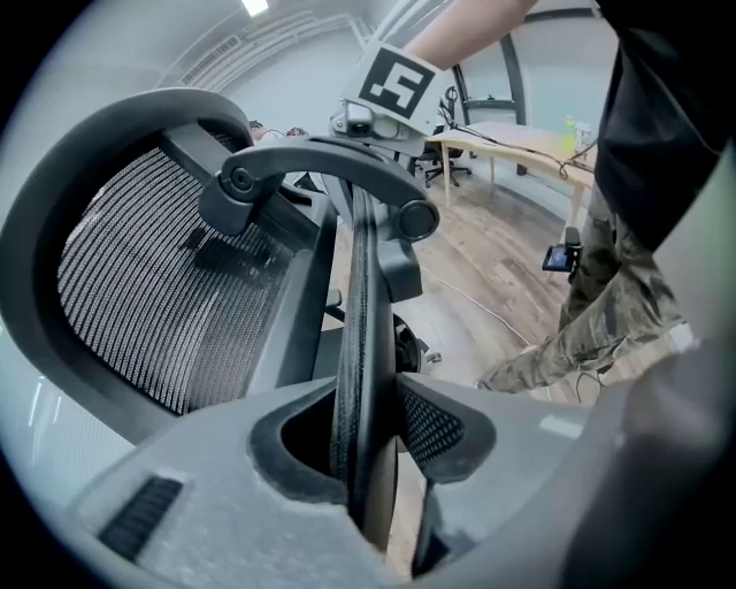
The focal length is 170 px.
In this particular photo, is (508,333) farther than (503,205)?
No

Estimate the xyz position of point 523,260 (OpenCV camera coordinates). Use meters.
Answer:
(1.133, -0.233, 1.006)

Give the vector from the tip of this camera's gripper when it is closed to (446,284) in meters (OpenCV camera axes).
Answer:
(0.547, -0.108, 1.059)

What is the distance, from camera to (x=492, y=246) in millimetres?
1176

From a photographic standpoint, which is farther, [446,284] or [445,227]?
[445,227]

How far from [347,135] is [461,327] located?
3.567 ft

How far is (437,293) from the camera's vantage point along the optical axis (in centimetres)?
116.1

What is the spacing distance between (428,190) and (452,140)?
1006 millimetres

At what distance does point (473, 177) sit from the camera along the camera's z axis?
1782 mm

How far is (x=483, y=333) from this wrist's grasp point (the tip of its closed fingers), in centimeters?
105.6

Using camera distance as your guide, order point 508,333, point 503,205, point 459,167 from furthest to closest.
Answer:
point 459,167 > point 503,205 > point 508,333

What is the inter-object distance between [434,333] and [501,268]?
68.8 cm

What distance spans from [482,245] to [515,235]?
1.068 ft

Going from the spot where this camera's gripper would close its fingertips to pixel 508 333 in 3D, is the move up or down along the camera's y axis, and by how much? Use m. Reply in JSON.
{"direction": "down", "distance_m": 0.184}

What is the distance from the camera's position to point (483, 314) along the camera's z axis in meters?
0.954

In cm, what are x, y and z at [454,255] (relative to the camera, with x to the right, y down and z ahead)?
(68.1, -28.9, 127.4)

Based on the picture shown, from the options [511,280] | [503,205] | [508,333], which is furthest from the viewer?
[503,205]

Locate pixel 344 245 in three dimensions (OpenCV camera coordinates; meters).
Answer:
(-0.279, -0.535, 1.926)

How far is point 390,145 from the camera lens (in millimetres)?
160

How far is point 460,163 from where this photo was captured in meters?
2.047

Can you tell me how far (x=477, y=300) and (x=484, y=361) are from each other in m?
0.392

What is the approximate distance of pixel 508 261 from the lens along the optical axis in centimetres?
105.3

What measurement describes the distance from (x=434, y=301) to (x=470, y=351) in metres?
0.401

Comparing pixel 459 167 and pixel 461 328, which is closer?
pixel 461 328

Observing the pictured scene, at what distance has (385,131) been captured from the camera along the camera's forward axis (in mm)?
144

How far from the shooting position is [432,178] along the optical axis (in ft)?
6.812
